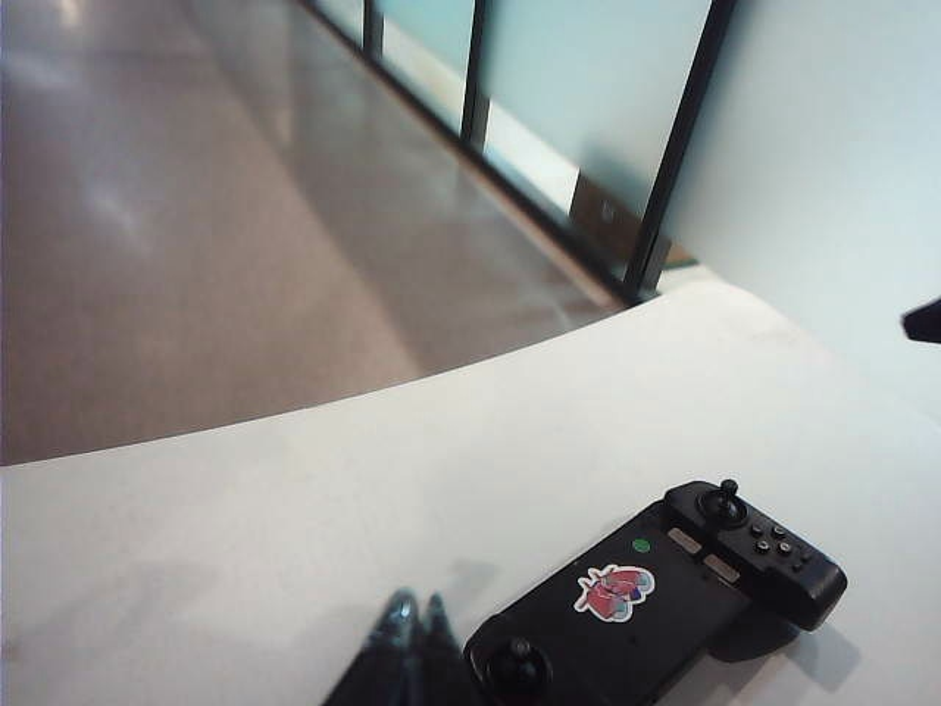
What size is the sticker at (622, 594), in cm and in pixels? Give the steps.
True span ≈ 3.6 cm
Edges: (582, 591), (645, 596)
Apparent span = √((645 − 582)² + (596 − 591)²) = 63 px
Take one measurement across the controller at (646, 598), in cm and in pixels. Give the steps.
True span ≈ 8.8 cm
Edges: (615, 531), (681, 674)
Apparent span = √((681 − 615)² + (674 − 531)²) = 157 px
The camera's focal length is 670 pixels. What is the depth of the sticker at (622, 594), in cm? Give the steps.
Distance = focal length × true span ÷ apparent span = 670 × 3.6 ÷ 63 = 38.3 cm
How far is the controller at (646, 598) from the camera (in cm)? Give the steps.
Distance = focal length × true span ÷ apparent span = 670 × 8.8 ÷ 157 = 37.6 cm
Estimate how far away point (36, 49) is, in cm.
245.8
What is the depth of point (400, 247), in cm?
187.8
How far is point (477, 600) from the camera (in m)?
0.394
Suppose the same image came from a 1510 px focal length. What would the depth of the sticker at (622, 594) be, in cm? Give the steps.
Distance = focal length × true span ÷ apparent span = 1510 × 3.6 ÷ 63 = 86.3 cm
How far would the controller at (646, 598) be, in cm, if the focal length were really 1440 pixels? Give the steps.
Distance = focal length × true span ÷ apparent span = 1440 × 8.8 ÷ 157 = 80.7 cm
